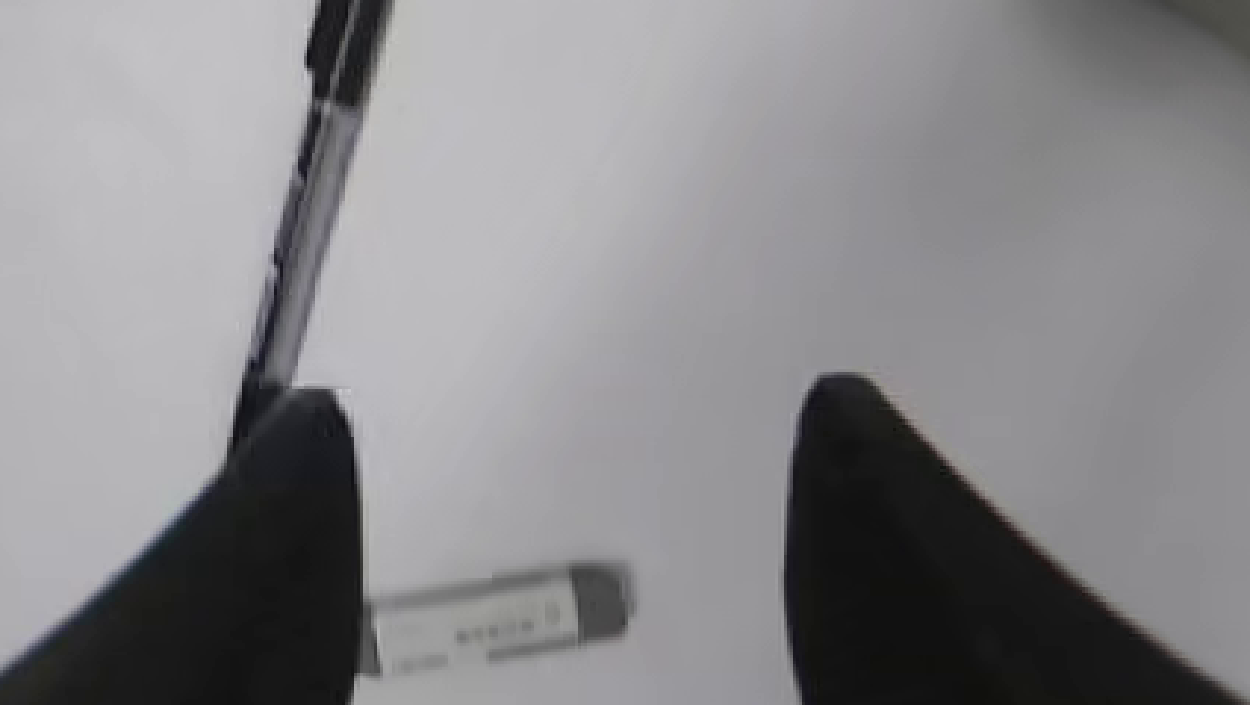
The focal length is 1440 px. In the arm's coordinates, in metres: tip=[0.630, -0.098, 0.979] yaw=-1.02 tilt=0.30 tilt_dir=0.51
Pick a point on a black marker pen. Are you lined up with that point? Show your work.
Black marker pen: at (316, 163)
Where the gripper would land: (550, 195)
Error right in the image ≈ -0.050 m
Error up in the image ≈ 0.008 m
Image right, in the arm's axes = (cos(yaw), sin(yaw)) = (cos(-1.02), sin(-1.02)) = (0.523, -0.852)
Image up, in the arm's axes = (-sin(yaw), cos(yaw)) = (0.852, 0.523)
Move = error right * image right + error up * image up = -0.050 * (0.523, -0.852) + 0.008 * (0.852, 0.523) = (-0.019, 0.047) m
New position = tip + move = (0.630, -0.098) + (-0.019, 0.047) = (0.611, -0.051) m
Length of the move = sqrt((-0.019)^2 + 0.047^2) = 0.051 m
Lined up (within 0.02 m)? 0.051 >= 0.02, so no
